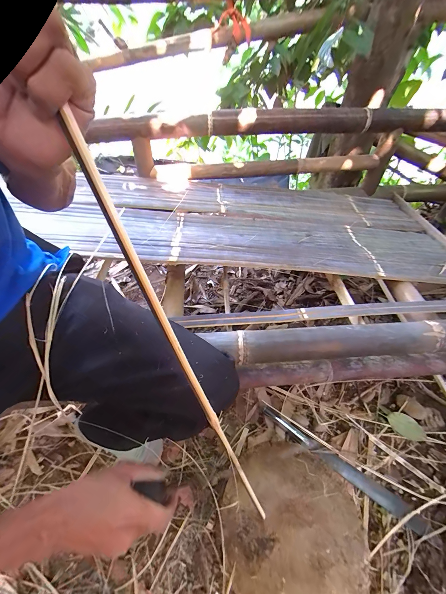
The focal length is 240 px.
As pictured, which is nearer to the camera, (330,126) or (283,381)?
(283,381)

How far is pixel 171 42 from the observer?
0.97 metres

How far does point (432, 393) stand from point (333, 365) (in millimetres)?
389

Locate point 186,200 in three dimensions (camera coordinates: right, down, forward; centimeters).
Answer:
(-10.9, -28.9, 73.0)

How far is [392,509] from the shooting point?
1.877 ft

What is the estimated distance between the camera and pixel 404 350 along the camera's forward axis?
0.49 meters

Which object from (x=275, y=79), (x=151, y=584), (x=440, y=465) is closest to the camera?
(x=151, y=584)

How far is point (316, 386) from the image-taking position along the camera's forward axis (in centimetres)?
76.4

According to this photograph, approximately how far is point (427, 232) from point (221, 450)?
0.91 m

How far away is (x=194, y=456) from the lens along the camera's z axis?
631 millimetres

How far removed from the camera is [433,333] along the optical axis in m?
0.49

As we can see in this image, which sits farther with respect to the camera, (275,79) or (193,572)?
(275,79)

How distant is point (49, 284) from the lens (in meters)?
0.39

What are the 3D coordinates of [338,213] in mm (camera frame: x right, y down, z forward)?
(379, -272, 796)

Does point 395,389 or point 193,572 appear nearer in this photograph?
point 193,572

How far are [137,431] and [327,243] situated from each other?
633mm

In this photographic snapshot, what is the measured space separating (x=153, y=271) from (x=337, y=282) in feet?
2.71

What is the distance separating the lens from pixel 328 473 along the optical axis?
0.46m

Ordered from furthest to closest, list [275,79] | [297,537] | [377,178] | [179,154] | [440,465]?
[179,154] > [275,79] > [377,178] > [440,465] > [297,537]

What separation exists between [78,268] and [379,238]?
2.616 ft

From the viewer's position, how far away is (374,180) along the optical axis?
3.090 feet

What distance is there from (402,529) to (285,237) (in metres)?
0.74

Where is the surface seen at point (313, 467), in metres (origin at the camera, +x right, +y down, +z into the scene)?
(0.176, 0.332, 0.473)
